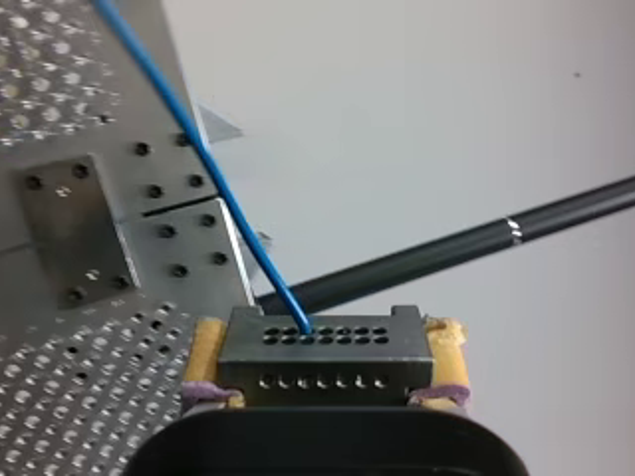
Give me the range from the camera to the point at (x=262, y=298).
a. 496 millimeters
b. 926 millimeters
a.
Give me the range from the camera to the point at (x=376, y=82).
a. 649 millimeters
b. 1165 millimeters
b.
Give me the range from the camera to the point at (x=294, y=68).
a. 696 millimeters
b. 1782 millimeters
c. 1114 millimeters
c.
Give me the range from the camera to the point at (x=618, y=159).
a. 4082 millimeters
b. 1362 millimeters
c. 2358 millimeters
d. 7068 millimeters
b.
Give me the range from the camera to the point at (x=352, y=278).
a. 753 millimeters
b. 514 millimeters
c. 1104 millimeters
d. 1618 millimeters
b.
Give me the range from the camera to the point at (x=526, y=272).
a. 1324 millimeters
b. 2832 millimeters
a.
